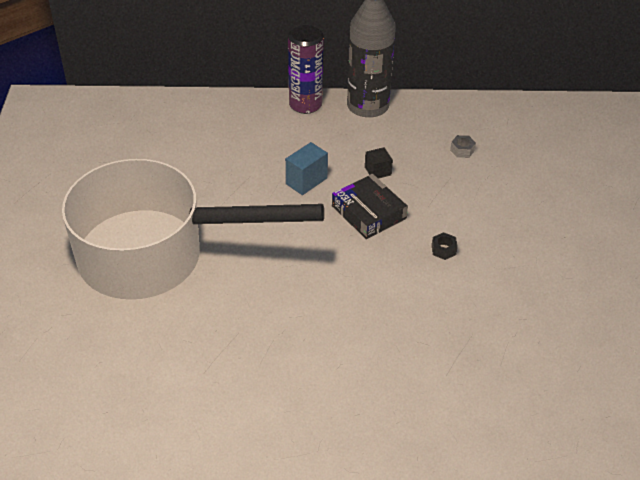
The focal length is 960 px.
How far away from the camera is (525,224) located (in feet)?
4.413

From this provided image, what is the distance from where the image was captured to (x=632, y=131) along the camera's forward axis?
1.492 meters

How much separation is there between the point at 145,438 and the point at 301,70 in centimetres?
62.2

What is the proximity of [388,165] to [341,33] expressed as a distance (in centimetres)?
55.2

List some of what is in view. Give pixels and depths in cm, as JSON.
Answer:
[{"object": "block", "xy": [306, 168], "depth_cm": 134.8}, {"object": "can", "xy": [305, 68], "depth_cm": 144.5}]

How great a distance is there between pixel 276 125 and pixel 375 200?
0.806ft

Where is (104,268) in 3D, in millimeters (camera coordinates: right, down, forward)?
(-270, 36, 1200)

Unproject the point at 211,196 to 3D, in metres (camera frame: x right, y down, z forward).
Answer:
(-0.156, -0.062, 1.377)

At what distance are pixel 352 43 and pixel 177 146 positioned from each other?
30.6 cm

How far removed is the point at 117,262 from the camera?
118.7 centimetres

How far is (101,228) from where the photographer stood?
4.340ft

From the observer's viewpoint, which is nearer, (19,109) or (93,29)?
(19,109)

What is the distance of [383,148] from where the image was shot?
4.621ft

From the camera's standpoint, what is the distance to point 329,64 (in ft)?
6.276

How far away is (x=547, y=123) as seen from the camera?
59.17 inches

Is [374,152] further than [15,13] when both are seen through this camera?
No

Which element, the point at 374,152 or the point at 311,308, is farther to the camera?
the point at 374,152

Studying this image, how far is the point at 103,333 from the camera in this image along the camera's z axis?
1.200m
